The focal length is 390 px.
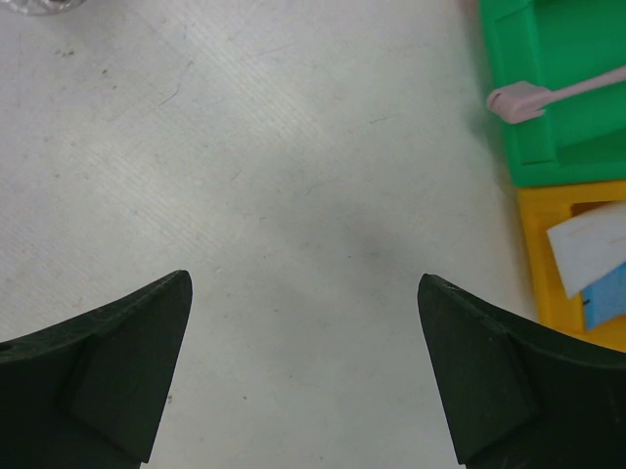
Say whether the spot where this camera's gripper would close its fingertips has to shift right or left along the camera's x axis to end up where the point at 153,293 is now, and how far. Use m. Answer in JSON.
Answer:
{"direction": "left", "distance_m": 0.045}

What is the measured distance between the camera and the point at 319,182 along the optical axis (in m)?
0.277

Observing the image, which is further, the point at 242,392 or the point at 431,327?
the point at 242,392

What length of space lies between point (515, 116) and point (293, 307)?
0.642ft

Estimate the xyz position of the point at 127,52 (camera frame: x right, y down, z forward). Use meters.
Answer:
(-0.122, -0.120, 0.253)

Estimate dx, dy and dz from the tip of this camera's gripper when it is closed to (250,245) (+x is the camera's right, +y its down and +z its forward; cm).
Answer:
(-4.1, -0.9, 13.5)

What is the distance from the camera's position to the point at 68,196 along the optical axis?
0.271 meters

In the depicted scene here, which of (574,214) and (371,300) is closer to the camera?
(574,214)

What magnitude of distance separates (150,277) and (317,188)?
141 mm

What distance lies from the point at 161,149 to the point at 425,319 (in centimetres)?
21.3

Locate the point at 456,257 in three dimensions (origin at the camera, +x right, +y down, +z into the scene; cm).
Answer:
(11.1, 1.9, 29.3)

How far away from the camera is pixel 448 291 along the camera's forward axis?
119 mm

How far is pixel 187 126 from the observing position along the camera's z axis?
26.5 cm

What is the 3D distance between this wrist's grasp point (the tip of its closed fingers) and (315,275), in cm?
14.3

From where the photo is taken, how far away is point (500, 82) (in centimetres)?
23.6

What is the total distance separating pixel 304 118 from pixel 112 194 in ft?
0.480

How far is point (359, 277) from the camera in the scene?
29.3 cm

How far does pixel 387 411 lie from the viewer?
1.047 ft

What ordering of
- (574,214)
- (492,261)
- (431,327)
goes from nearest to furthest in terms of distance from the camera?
(431,327)
(574,214)
(492,261)

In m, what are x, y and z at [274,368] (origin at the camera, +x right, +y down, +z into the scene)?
(-0.029, 0.108, 0.306)

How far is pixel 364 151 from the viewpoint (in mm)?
274

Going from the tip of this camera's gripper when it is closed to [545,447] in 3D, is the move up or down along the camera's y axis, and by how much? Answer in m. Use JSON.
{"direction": "down", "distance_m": 0.021}

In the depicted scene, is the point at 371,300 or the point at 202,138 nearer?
the point at 202,138

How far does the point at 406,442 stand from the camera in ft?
1.070

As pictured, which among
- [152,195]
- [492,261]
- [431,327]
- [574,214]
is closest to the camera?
[431,327]

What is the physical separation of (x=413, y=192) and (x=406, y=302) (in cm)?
8.5
